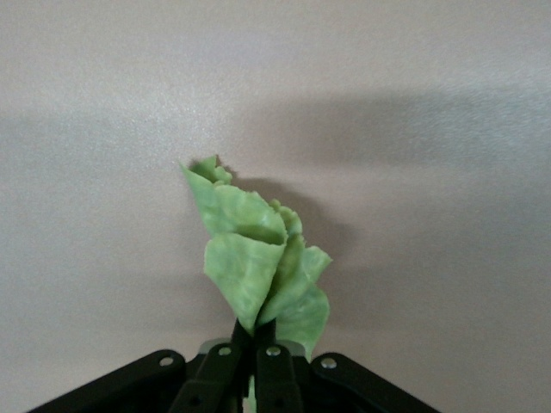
The lettuce located at (258, 268) sits 14.0cm from the camera.
The point at (77, 154) sits 16.5cm from the camera.
The point at (194, 70) sits 15.4cm from the camera.
The point at (67, 360) sits 19.4cm from the camera.
The point at (190, 224) sits 17.1cm from the camera.
The point at (21, 21) sits 15.2cm from the camera.
The distance from the camera to the point at (496, 294) comes out to 17.2cm.
